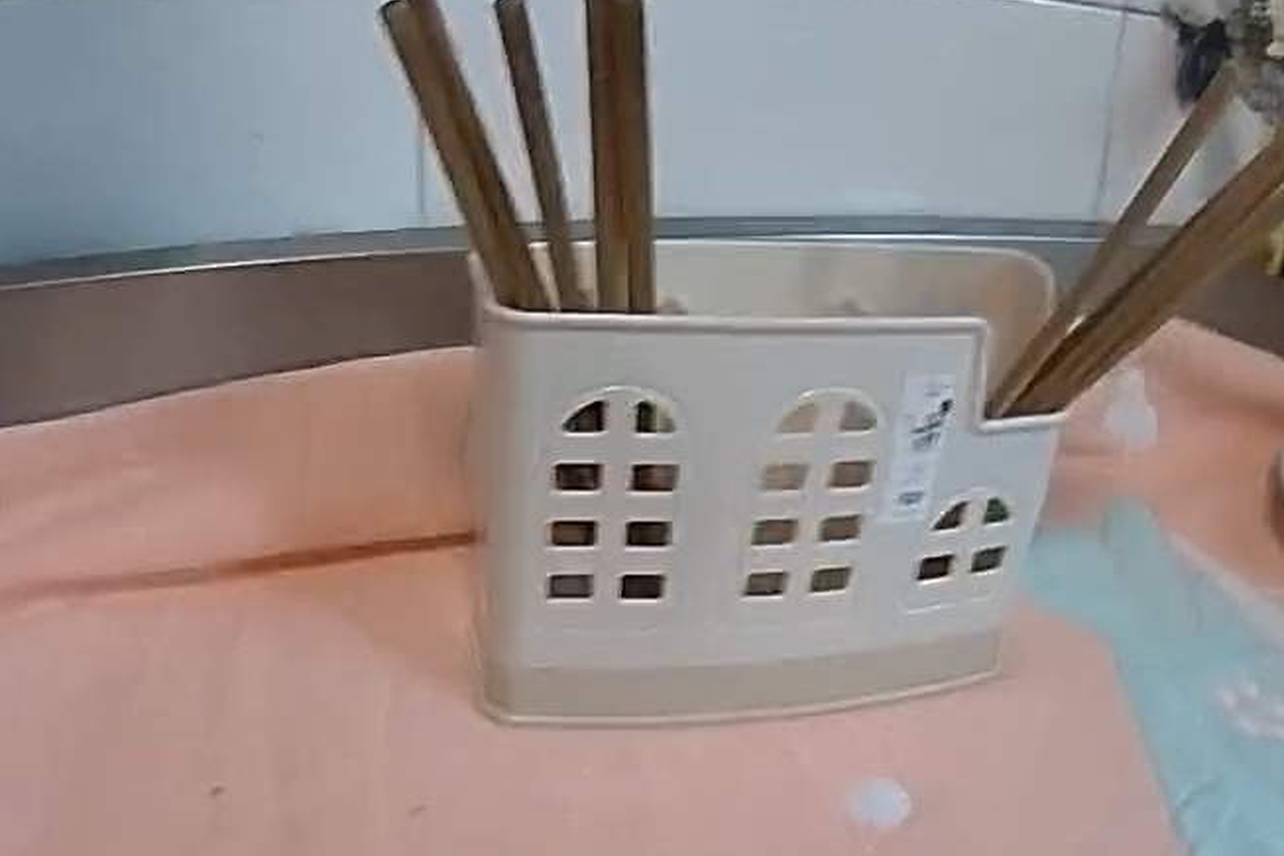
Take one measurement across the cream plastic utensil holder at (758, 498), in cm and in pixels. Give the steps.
True span ≈ 15.4 cm
Opposite edges: (761, 245), (778, 713)
Span in the image = √((778 - 761)² + (713 - 245)²) = 468 px
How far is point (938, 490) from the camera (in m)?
0.360
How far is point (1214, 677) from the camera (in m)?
0.410
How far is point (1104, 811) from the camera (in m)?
0.351
